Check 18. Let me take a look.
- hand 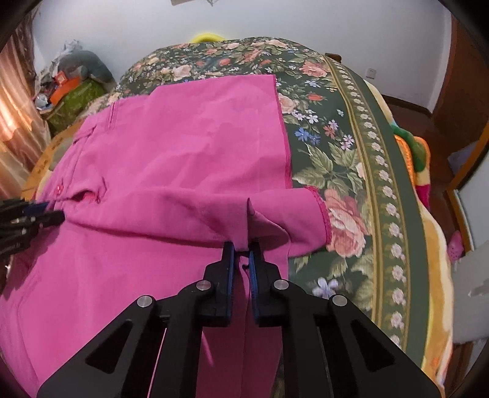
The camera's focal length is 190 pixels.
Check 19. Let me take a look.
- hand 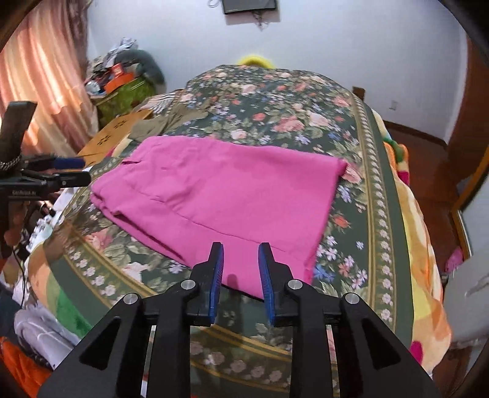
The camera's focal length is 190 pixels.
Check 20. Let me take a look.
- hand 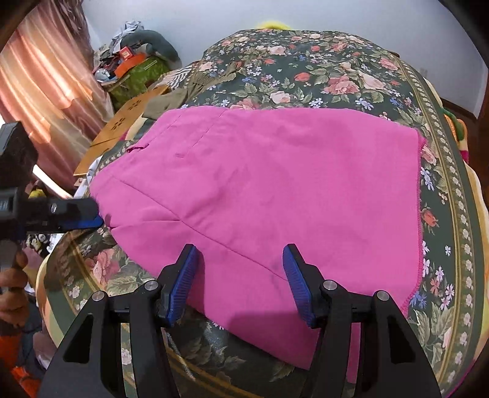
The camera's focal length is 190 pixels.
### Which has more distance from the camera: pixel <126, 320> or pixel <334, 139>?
Pixel <334, 139>

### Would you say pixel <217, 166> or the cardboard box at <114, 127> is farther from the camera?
The cardboard box at <114, 127>

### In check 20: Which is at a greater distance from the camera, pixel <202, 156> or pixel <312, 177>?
Pixel <202, 156>

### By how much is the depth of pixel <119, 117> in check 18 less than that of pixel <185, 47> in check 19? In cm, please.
95.1cm

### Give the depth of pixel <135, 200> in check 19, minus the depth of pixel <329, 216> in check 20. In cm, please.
8.9cm

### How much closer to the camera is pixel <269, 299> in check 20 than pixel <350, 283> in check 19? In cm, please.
6.4cm

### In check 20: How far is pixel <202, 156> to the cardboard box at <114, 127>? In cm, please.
Around 71.9cm

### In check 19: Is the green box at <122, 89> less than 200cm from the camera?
Yes

